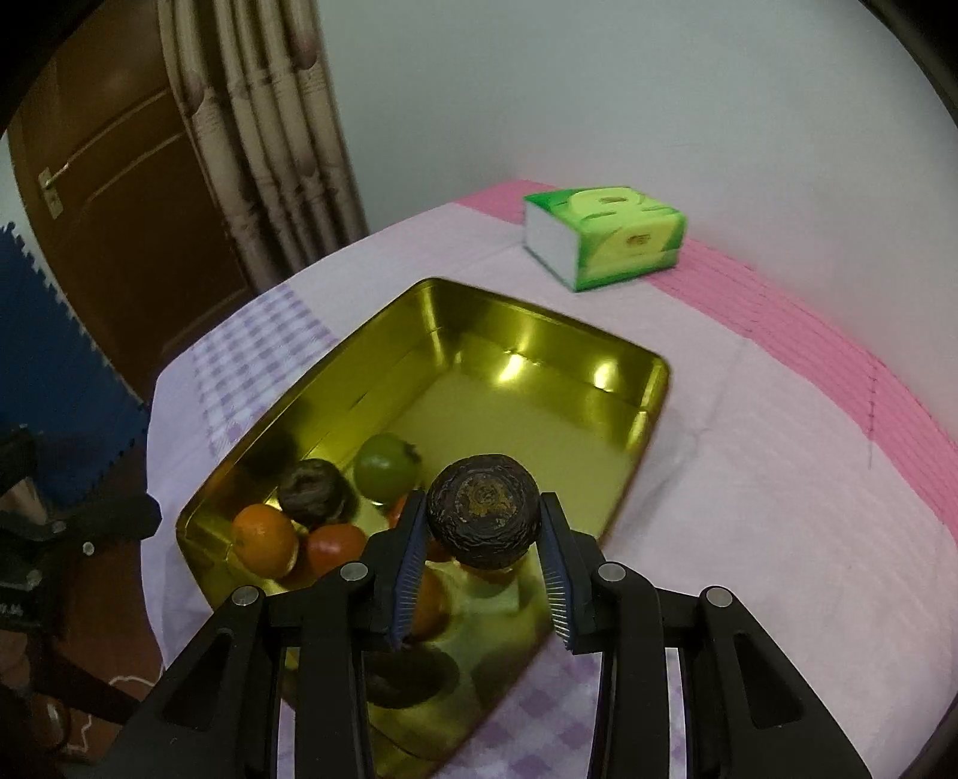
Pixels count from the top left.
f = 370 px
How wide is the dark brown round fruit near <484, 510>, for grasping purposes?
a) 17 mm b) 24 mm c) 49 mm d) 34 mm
d
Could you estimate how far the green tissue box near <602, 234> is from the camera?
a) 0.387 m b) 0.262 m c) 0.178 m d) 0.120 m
b
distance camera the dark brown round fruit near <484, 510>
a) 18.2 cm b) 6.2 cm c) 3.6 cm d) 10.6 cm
d
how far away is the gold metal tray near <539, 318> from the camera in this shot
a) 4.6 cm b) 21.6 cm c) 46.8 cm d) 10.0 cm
b
